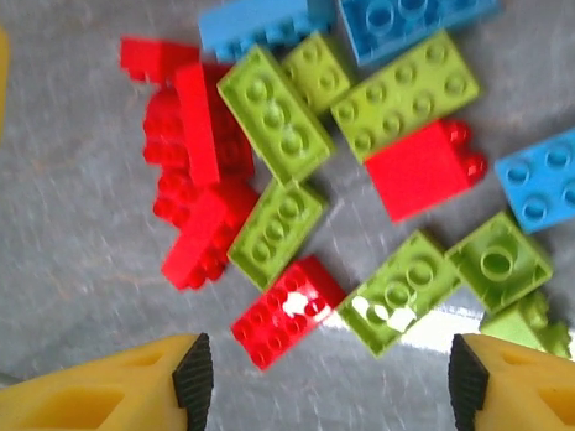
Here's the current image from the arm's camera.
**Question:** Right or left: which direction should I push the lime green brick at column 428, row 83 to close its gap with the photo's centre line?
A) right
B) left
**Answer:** B

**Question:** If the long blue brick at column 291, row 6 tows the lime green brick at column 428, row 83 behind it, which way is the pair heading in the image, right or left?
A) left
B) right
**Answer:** A

